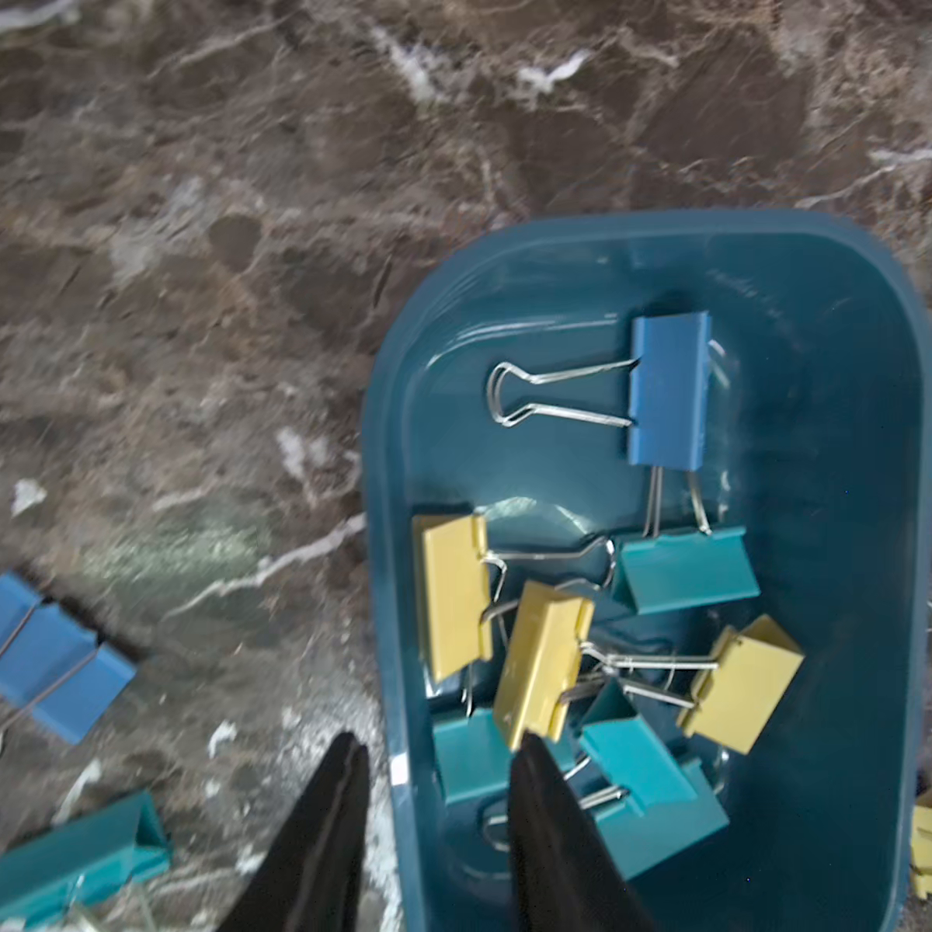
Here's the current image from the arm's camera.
If a grasp were aimed at the exact centre of this view, on which side of the gripper would the dark teal storage box near x=820, y=454 be, left or right? -> Right
To centre the dark teal storage box near x=820, y=454 in the photo, should the dark teal storage box near x=820, y=454 be slid left or right, as seen from the camera? -> Left
